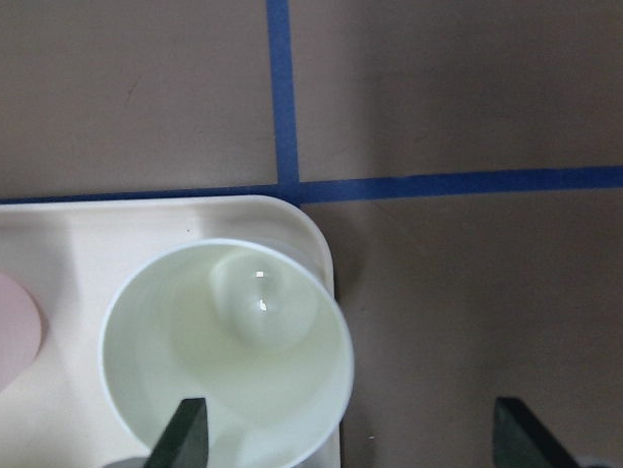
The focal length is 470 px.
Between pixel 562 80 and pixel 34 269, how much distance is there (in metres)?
0.259

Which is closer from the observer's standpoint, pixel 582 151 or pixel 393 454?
pixel 582 151

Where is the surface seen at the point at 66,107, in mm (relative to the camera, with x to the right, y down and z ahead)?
(-113, -58, 219)

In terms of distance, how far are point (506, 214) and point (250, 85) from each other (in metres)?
0.131

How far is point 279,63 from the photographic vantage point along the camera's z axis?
0.213 meters

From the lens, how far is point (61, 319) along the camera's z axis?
0.229 meters

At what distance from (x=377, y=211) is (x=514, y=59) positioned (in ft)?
0.297

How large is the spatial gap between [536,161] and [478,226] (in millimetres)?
39

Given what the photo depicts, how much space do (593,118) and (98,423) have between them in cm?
27.6

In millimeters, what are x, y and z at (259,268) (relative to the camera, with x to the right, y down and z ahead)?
(-24, 16, 221)

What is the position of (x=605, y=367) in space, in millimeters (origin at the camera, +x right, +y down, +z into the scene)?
(141, 64, 224)

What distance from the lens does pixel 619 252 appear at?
0.217m

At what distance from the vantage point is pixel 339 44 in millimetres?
211

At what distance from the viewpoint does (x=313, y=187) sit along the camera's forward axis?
8.64 inches

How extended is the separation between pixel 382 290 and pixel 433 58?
0.108 m

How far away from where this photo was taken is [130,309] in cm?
15.8

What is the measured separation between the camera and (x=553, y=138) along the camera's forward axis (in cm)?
21.2

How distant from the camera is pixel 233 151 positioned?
21.9 cm

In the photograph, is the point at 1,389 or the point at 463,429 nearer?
the point at 1,389

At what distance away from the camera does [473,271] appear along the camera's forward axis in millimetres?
221
